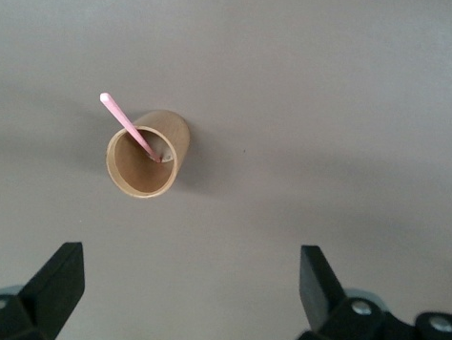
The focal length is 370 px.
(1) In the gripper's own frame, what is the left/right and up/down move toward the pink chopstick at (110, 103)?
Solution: left 8.3 centimetres / up 5.4 centimetres
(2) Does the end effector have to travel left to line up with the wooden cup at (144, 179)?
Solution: yep
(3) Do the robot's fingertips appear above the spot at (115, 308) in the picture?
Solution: yep
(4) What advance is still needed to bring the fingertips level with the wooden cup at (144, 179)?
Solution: 28.9 centimetres
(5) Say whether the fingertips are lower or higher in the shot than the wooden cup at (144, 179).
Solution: lower
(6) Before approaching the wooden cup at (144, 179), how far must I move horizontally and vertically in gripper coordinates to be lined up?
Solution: left 7.9 centimetres / down 4.8 centimetres
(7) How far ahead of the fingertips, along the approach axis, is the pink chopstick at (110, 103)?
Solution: 16.6 centimetres
